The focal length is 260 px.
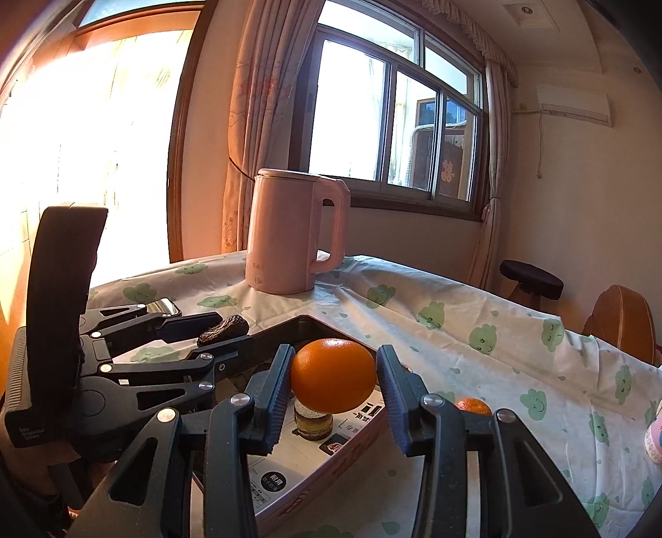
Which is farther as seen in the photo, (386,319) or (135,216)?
(135,216)

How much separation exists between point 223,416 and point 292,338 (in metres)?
0.234

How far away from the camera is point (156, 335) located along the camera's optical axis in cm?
14.5

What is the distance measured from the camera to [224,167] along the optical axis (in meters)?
0.899

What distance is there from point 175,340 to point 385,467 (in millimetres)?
191

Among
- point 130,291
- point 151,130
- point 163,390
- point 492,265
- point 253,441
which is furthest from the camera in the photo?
point 492,265

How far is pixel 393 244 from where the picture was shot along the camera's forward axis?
156.2 cm

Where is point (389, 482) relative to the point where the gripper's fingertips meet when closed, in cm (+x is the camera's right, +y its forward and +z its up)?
(4.2, 2.0, -11.6)

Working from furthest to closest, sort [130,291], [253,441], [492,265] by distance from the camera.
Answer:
1. [492,265]
2. [130,291]
3. [253,441]

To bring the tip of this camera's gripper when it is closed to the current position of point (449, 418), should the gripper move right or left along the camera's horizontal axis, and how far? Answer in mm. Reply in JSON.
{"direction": "right", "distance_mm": 33}

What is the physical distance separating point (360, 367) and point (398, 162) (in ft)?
5.479

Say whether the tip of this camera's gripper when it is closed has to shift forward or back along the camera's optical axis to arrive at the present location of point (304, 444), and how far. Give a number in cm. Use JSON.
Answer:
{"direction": "forward", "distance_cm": 5.1}

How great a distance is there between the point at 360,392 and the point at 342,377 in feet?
0.037

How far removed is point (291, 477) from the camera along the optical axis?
0.149 meters

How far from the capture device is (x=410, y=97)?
133.8 centimetres

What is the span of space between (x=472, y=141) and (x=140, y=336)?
2.490 meters

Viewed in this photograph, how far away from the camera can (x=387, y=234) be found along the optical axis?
4.951 feet

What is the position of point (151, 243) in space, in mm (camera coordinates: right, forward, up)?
(-805, 902, 186)

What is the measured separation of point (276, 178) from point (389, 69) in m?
1.461

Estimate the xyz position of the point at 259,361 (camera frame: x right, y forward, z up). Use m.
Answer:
(-0.082, 0.263, -0.083)

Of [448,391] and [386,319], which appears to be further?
[386,319]

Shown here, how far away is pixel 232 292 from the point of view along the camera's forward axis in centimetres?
43.0

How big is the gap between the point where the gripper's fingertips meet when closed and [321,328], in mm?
161

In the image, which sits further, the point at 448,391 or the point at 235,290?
the point at 235,290

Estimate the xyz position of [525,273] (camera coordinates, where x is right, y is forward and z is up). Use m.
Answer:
(1.438, 1.507, 0.086)

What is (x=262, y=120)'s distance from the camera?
2.696ft

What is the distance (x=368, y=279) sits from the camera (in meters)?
0.454
